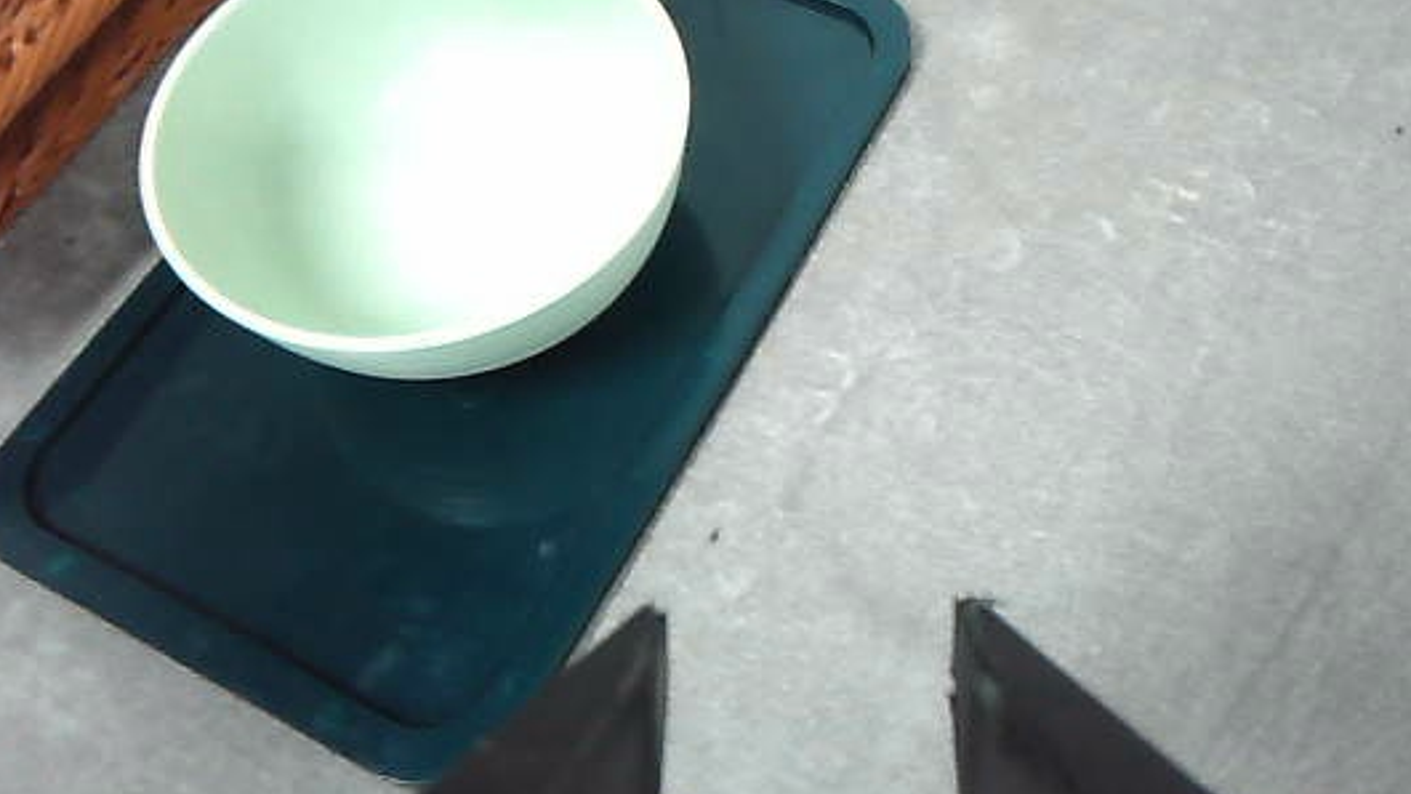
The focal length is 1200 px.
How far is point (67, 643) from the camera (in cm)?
30.2
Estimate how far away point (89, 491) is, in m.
0.317
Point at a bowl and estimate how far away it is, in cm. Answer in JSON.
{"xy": [413, 158], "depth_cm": 35.0}
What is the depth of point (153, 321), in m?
0.340
